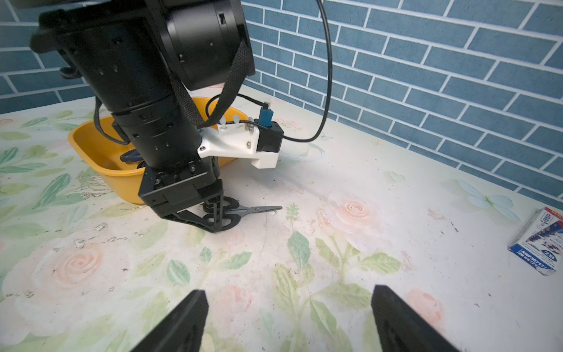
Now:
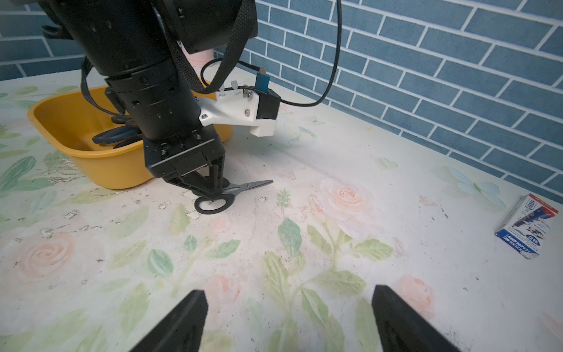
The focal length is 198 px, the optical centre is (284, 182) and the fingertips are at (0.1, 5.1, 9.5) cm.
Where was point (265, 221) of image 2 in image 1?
[275, 234]
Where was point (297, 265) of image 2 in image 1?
[306, 278]
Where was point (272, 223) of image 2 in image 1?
[282, 236]
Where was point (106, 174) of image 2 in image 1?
[130, 190]
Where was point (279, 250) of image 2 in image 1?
[289, 263]
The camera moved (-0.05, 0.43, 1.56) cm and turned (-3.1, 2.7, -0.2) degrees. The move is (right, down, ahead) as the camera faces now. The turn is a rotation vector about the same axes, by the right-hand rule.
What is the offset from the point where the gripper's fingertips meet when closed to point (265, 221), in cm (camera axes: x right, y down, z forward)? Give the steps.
Same point in image 1: (275, 234)
Lens distortion: small
Corrected for the turn = (275, 234) rotated by (3.1, -2.7, 0.2) degrees = (266, 223)
Shift in y = 223 − 221 = 2 px, too small to triangulate
Depth by eye ≈ 27.0 cm
Right of the camera ≈ -2.5 cm
Down from the camera ≈ 5.0 cm
Offset = (right, down, depth) − fingertips = (-2.5, 5.0, 27.0) − (0.1, 5.1, 9.5) = (-2.6, -0.1, 17.5) cm
Is that point where the fingertips would close? no
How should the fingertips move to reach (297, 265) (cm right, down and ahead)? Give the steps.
Same point in image 1: (306, 278)
Lens distortion: small
Corrected for the turn = (306, 278) rotated by (3.1, -2.7, 0.2) degrees = (296, 265)
Shift in x = 296 − 297 = -1 px, too small to triangulate
Depth by eye ≈ 23.5 cm
Right of the camera ≈ 1.6 cm
Down from the camera ≈ 9.2 cm
Offset = (right, down, depth) − fingertips = (1.6, 9.2, 23.5) − (0.1, 5.1, 9.5) = (1.5, 4.1, 14.0) cm
Is that point where the fingertips would close? no
